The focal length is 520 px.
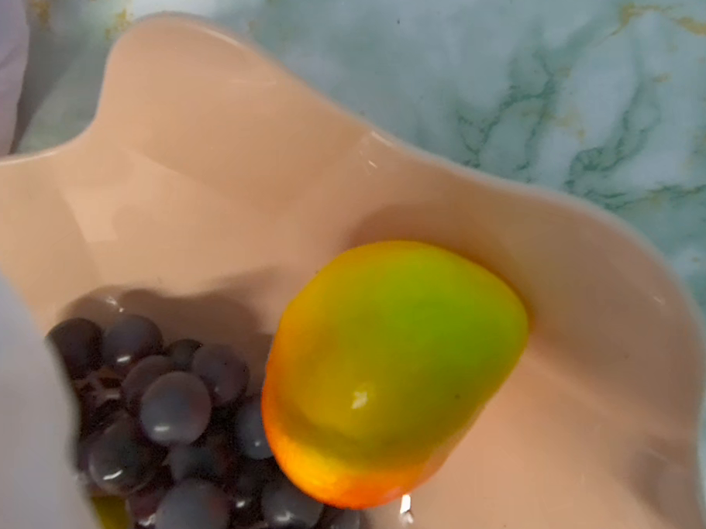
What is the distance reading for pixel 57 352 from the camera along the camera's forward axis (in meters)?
0.15

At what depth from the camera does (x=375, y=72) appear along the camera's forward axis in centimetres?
15.8

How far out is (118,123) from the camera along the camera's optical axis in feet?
0.43

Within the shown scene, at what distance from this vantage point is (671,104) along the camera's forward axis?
0.438 feet

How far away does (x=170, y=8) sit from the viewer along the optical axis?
0.18 m

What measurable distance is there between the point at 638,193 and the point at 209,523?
0.14 m

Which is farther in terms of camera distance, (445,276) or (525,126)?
(525,126)

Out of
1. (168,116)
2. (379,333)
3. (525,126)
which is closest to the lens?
(379,333)

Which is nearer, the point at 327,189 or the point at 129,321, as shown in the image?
the point at 327,189

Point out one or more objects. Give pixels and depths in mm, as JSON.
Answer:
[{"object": "mango", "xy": [394, 367], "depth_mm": 96}, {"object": "pink bowl", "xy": [225, 150], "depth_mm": 133}]

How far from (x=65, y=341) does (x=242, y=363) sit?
0.176ft

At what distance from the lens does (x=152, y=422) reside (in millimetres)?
134

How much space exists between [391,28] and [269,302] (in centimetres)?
8.6

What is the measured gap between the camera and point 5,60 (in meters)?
0.17

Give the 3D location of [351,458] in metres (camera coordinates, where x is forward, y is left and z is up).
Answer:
(0.104, 0.000, -0.037)

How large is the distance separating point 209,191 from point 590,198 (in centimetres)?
10.6

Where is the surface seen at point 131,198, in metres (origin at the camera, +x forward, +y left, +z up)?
(0.149, 0.062, 0.017)

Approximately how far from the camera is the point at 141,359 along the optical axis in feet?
0.50
